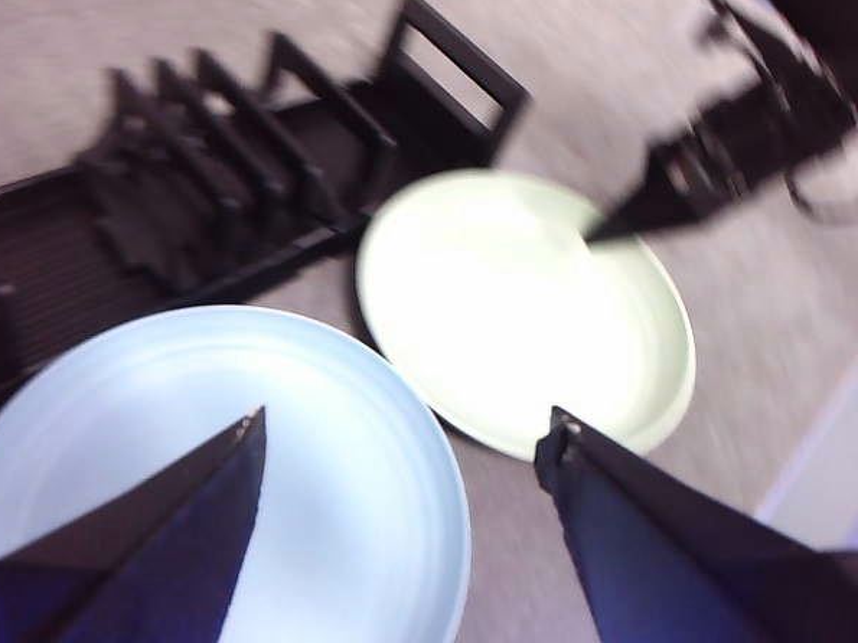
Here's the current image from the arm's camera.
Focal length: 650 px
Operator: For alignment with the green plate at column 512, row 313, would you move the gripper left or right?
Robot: Easy: right.
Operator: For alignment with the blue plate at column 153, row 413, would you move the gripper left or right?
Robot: Easy: left.
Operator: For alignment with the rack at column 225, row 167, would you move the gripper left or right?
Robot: Easy: left.
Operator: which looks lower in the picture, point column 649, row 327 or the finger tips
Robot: In the picture, the finger tips appear lower than point column 649, row 327.
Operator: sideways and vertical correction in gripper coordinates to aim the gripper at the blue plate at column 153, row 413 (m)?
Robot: Aligning the claw with the blue plate at column 153, row 413 in the gripper's own frame takes 0.118 m left and 0.085 m down.
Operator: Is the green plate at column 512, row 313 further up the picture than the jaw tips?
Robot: Yes.
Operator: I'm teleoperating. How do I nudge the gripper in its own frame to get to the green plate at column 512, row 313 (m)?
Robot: You'd move 0.064 m right, 0.076 m down and 0.253 m forward.
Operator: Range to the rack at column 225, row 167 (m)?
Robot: I'd estimate 0.315 m.
